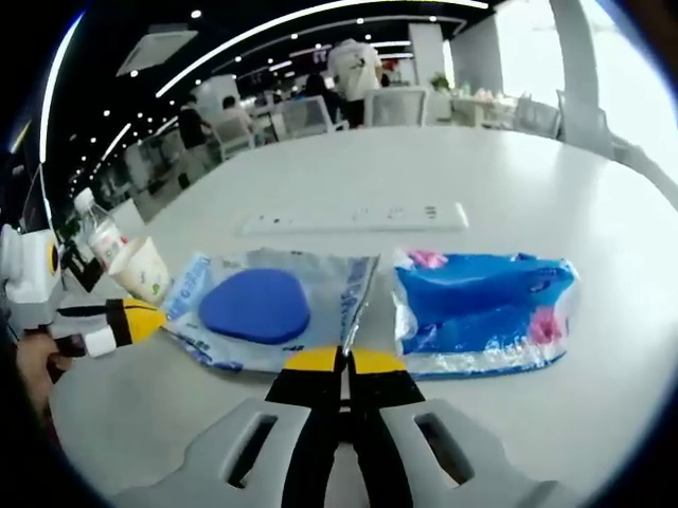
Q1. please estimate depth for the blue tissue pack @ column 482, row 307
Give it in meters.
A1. Approximately 0.121 m.

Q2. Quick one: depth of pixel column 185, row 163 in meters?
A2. 3.396 m, roughly.

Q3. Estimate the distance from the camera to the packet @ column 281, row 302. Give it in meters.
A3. Its depth is about 0.166 m.

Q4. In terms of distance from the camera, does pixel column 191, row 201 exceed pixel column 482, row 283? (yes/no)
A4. Yes.

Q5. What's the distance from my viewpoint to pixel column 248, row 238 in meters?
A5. Close to 0.271 m.

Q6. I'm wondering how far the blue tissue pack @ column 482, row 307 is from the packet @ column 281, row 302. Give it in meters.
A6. About 0.144 m apart.

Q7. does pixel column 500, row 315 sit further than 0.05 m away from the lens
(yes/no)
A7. Yes.

